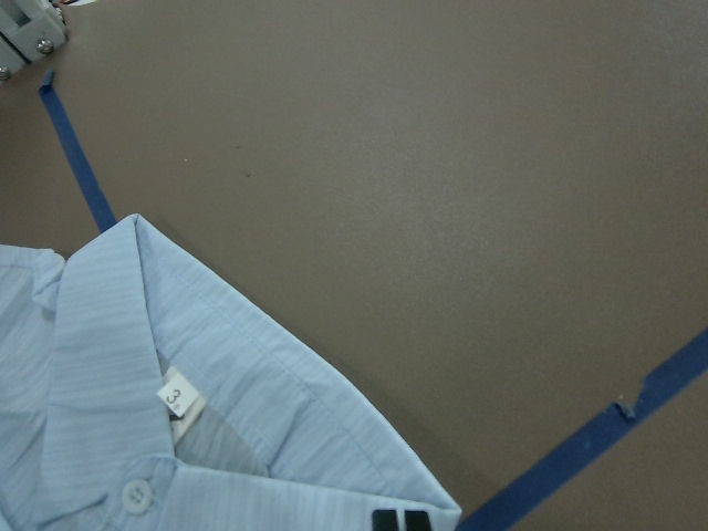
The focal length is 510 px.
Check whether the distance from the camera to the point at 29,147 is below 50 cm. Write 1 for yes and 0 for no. 1
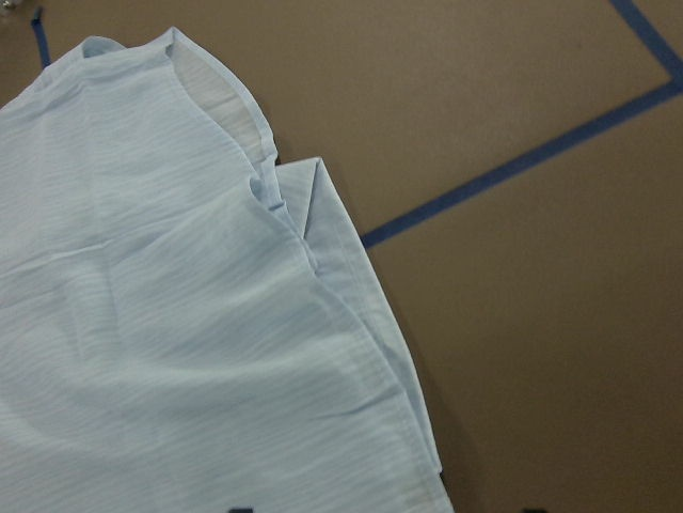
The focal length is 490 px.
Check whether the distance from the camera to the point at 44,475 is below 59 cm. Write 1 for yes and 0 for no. 1
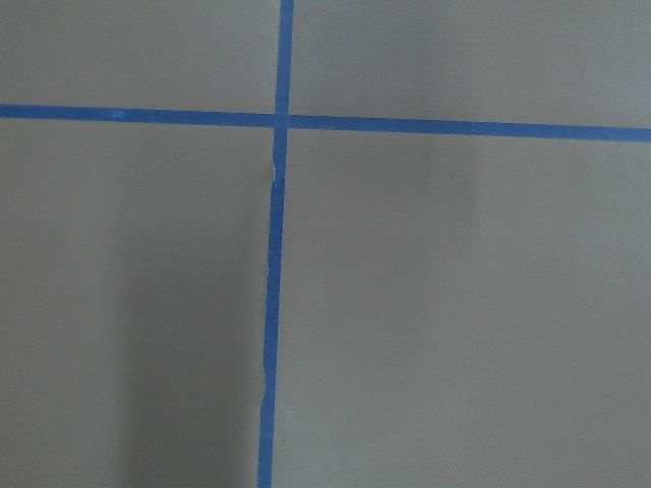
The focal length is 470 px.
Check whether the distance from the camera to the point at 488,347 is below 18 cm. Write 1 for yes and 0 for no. 0
